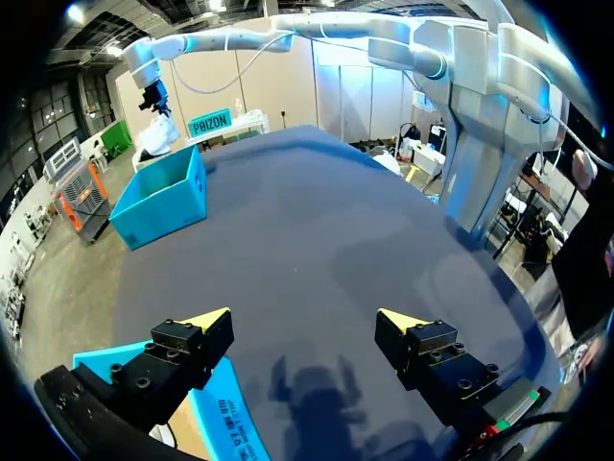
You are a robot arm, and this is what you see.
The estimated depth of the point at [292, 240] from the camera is 18.3 inches.
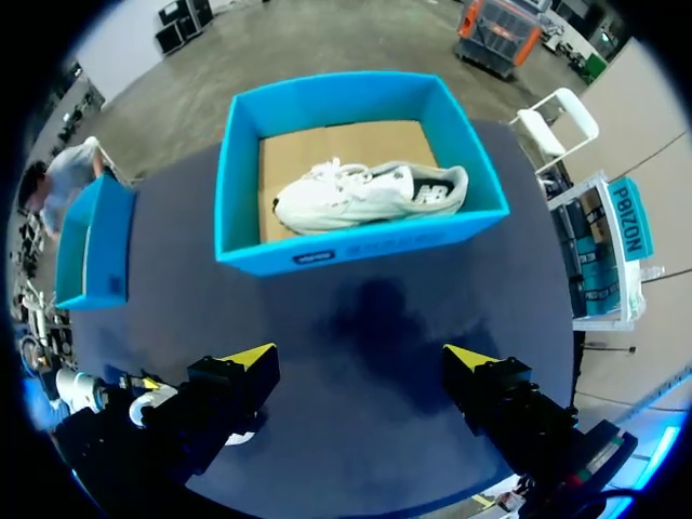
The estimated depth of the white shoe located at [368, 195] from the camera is 11.0 inches.
